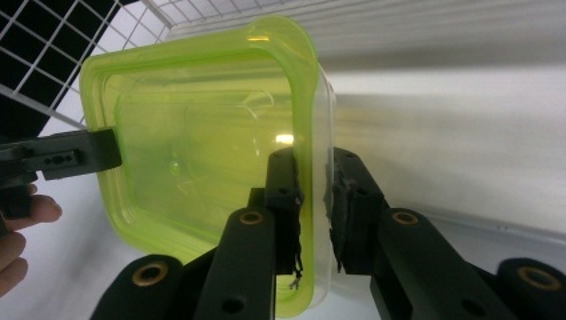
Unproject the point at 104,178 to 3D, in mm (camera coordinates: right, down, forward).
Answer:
(-109, 11, 177)

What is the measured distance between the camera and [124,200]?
0.182 metres

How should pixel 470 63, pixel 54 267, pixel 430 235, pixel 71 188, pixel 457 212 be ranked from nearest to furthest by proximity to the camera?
1. pixel 430 235
2. pixel 457 212
3. pixel 470 63
4. pixel 54 267
5. pixel 71 188

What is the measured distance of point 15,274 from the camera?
18.6 centimetres

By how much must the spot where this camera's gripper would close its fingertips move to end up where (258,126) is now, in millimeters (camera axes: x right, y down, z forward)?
(-20, -22, 25)

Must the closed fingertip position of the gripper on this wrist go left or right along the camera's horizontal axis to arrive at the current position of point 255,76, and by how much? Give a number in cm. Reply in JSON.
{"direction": "left", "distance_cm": 2.1}

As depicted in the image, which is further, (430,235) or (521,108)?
(521,108)

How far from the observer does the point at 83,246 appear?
0.269m

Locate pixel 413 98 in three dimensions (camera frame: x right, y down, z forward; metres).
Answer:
(0.072, -0.034, 0.159)

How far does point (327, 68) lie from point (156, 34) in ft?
0.855

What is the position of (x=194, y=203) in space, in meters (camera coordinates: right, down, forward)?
(-0.051, 0.025, 0.168)

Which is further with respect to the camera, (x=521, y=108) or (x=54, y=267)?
(x=54, y=267)

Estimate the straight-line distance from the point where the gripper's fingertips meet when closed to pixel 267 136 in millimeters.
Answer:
33

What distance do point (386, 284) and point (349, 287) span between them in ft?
0.283

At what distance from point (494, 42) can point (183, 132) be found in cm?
17.4

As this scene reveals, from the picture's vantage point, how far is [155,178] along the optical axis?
0.176 m

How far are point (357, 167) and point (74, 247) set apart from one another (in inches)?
11.82

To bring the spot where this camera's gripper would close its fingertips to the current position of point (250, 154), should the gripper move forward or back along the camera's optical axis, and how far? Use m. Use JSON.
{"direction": "forward", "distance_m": 0.032}

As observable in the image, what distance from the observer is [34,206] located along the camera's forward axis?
0.185m

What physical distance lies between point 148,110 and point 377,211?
14.7 cm

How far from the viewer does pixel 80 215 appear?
29.2 centimetres

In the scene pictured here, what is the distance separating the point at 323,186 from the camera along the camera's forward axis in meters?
0.092

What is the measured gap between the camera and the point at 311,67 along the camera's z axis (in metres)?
0.089

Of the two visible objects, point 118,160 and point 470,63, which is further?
point 118,160

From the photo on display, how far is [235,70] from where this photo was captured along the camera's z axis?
0.137 m

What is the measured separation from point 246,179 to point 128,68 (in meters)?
0.092

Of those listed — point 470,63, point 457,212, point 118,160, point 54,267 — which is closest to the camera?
point 457,212
